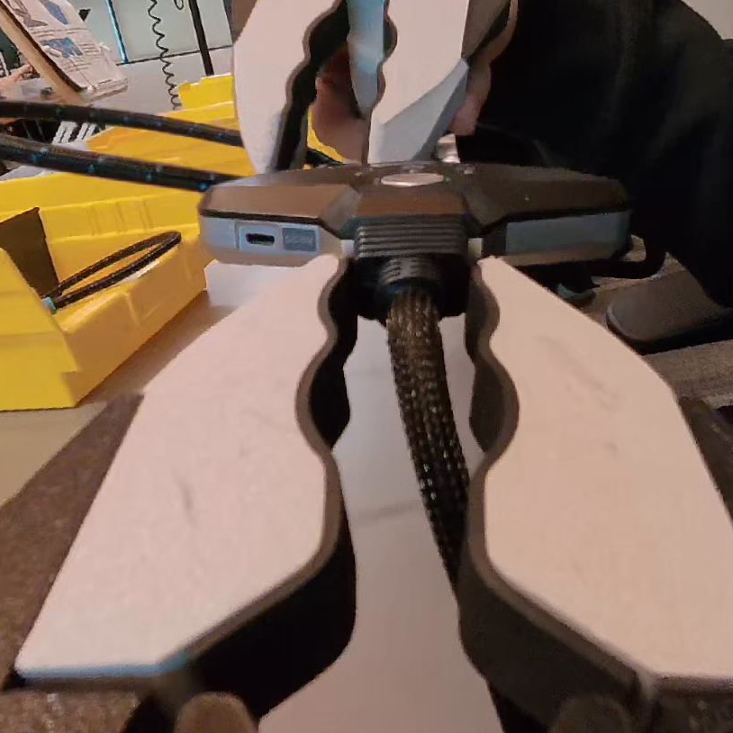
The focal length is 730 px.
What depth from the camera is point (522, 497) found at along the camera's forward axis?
79 mm

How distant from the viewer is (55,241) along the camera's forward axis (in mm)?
608

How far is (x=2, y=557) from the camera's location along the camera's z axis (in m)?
0.075

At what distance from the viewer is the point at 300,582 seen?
0.071 m

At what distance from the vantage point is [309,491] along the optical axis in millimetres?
81
